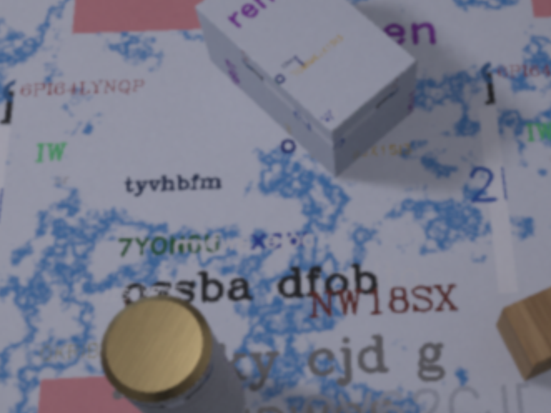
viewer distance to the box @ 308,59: 23.1 inches.
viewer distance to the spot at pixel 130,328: 17.8 inches.
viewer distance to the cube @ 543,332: 20.7 inches.
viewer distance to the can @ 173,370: 17.4 inches.
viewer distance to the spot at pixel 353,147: 23.9 inches.
